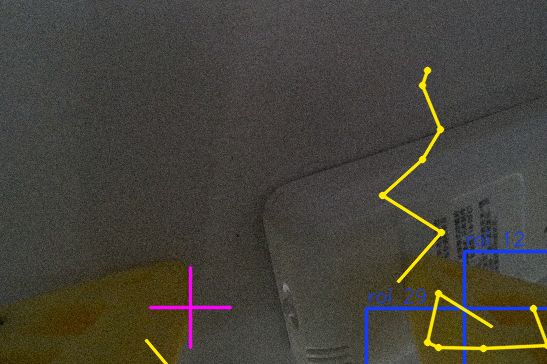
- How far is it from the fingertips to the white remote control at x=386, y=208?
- about 2.8 centimetres
